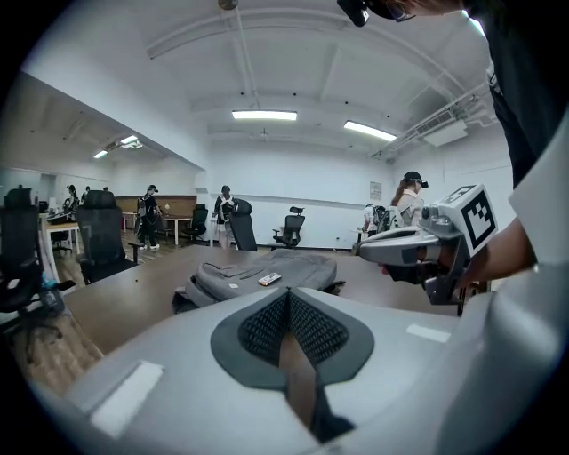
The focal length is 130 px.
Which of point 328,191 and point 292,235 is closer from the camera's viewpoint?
point 292,235

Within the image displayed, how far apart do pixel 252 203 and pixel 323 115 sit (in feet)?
8.972

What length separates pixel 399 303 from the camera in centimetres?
32.7

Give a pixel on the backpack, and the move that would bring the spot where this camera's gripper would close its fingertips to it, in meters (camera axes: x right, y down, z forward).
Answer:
(264, 271), offset (-0.087, 0.117, 0.346)

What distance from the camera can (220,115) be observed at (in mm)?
2465

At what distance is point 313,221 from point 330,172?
1427 millimetres

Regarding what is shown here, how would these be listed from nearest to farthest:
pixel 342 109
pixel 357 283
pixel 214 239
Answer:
1. pixel 357 283
2. pixel 342 109
3. pixel 214 239

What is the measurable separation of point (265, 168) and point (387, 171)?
374.4 cm

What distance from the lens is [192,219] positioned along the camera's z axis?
3170 mm

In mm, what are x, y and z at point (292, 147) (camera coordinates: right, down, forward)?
(136, -2040, 3360)

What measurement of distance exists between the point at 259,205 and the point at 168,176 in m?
3.069

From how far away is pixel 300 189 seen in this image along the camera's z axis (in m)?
3.488

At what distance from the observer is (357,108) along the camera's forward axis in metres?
2.067

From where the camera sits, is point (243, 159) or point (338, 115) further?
point (243, 159)

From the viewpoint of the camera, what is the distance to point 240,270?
45.9cm

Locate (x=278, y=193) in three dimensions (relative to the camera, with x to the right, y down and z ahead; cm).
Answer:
(-21.7, -79.1, 347.6)

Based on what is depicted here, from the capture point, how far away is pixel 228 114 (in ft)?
7.937

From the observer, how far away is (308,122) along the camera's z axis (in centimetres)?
269.4
